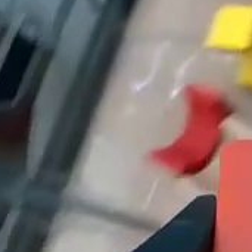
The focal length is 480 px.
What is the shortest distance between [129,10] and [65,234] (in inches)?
8.03

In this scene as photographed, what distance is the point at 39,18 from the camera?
15.03 inches

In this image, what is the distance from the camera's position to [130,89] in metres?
0.414

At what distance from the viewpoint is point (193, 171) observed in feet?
1.053

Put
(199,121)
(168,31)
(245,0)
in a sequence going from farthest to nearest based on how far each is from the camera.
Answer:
(168,31) > (245,0) > (199,121)

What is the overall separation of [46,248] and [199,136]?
0.161 metres

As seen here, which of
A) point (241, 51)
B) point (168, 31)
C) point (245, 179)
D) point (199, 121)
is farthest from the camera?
point (168, 31)

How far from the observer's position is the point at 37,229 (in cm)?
40.3

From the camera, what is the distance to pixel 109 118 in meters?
0.415

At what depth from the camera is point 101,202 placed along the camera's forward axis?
0.387 metres

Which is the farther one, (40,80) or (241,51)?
(40,80)

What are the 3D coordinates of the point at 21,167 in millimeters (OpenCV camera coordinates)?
(-78, 32, 395)

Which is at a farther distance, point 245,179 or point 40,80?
point 40,80

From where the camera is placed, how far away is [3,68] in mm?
366

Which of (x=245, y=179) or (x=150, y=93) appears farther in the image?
(x=150, y=93)

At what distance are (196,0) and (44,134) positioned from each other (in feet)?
0.553

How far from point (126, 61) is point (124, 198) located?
0.124m

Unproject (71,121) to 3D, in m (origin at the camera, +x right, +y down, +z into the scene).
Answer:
(-0.043, -0.003, 0.417)

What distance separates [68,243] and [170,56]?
0.561 feet

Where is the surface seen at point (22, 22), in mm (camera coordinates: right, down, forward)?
(-71, -74, 372)

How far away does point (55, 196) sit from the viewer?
0.410 meters

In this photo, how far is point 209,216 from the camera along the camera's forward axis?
0.092m

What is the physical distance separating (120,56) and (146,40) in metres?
0.028
